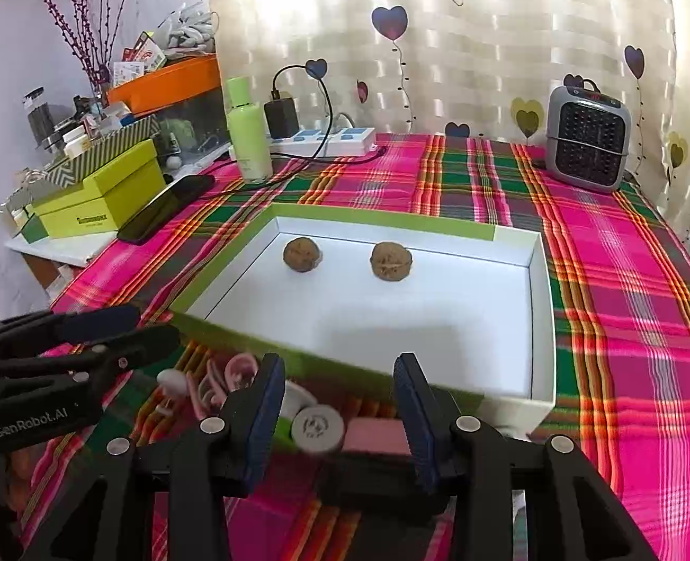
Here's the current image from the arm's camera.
The camera is separated from the point at 258,455 by 7.5 cm.
Comparing how far the point at 441,345 and the point at 324,181 are from the camera, the nearer is the point at 441,345.
The distance of the point at 258,455 from the point at 468,95 is about 59.3 cm.
Between the point at 468,95 and the point at 599,236, the object deeper in the scene is the point at 468,95.
